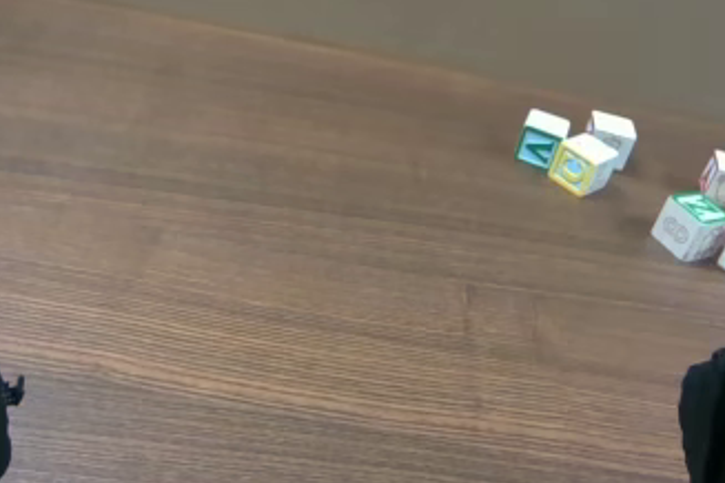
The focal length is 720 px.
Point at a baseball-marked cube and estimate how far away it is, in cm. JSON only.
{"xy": [584, 158], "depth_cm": 48.3}
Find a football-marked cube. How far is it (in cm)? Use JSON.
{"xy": [692, 229], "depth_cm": 43.9}
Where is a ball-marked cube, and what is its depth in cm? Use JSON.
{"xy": [544, 129], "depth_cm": 50.3}
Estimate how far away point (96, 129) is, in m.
0.451
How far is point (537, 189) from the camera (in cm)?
48.7
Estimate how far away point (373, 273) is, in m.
0.382
